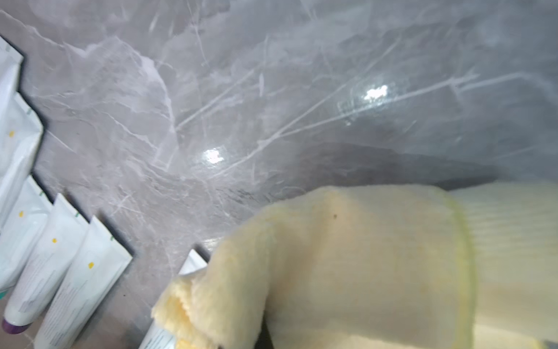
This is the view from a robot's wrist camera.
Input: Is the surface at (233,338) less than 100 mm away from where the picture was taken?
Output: Yes.
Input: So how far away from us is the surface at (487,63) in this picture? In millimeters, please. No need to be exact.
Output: 113 mm.
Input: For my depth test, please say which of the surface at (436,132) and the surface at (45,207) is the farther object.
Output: The surface at (45,207).
